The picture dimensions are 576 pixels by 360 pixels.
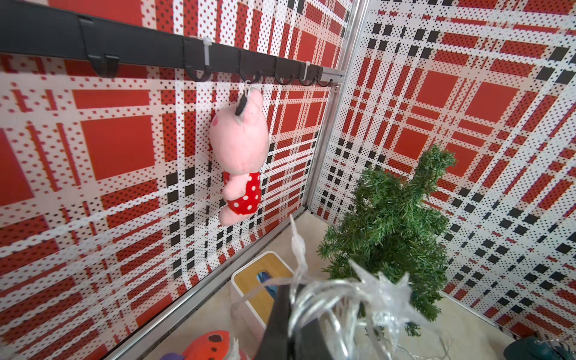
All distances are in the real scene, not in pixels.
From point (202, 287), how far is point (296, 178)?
0.410m

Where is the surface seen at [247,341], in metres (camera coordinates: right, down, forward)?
(-0.085, 0.301, 0.397)

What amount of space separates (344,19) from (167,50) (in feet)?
1.656

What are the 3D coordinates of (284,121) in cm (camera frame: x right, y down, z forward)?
(-1.7, -13.4, 51.1)

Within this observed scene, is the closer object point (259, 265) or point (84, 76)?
point (84, 76)

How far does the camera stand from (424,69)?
0.522 metres

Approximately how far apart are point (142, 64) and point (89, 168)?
13.2 centimetres

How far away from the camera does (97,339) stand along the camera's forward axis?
344 mm

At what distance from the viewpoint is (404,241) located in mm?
362

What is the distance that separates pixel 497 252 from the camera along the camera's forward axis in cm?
54.8

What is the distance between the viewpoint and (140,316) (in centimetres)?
39.9

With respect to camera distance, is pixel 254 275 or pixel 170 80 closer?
pixel 170 80

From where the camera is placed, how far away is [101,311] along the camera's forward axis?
1.074ft

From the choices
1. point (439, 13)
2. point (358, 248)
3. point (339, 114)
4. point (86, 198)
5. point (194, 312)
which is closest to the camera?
point (86, 198)

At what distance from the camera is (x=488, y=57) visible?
1.487ft

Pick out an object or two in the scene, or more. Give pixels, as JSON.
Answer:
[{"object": "string light", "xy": [385, 294]}]

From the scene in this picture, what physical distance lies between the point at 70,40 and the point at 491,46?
2.290 feet

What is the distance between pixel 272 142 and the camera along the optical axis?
512 mm
